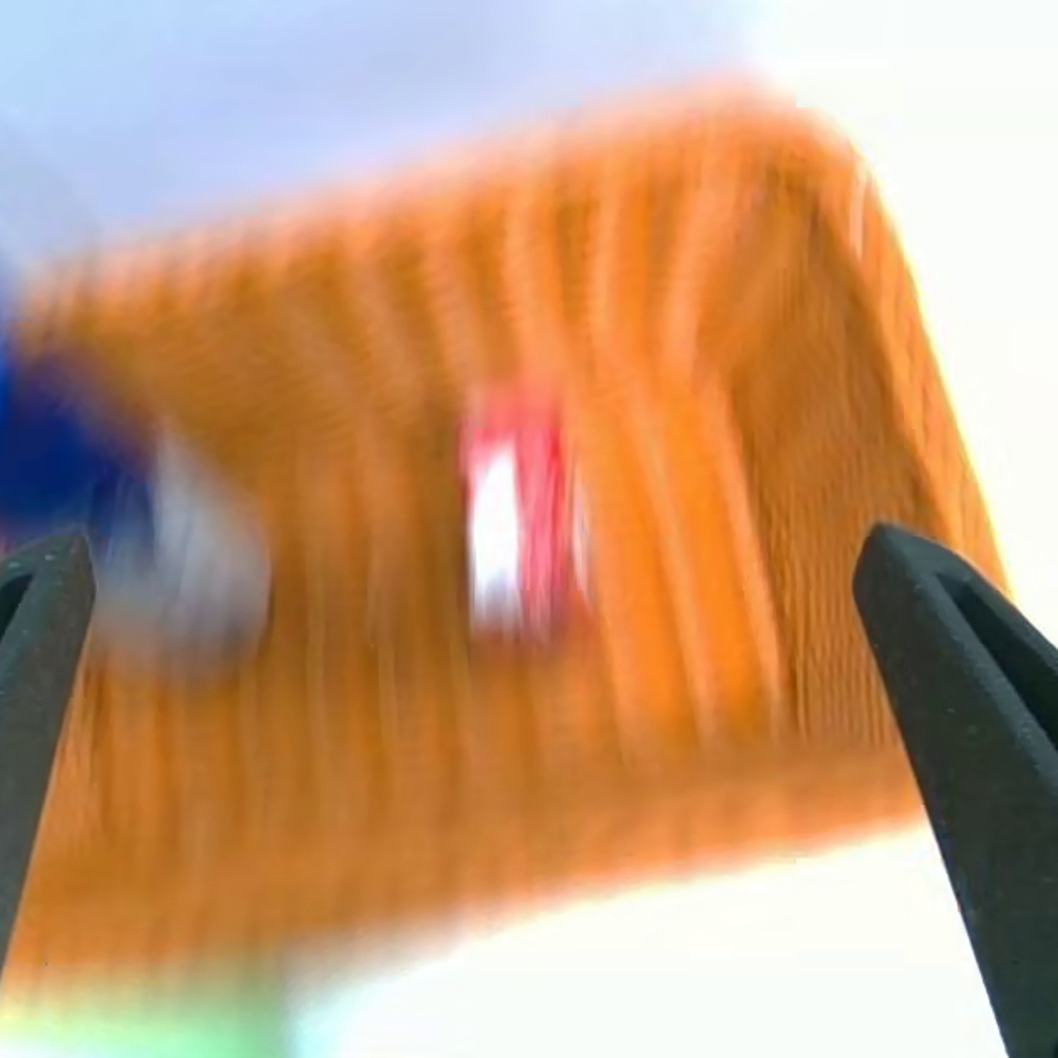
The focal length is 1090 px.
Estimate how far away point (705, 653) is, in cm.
33.2
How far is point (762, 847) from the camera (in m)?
0.244
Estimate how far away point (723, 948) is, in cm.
31.7
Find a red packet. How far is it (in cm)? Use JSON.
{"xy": [520, 471], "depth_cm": 25.6}
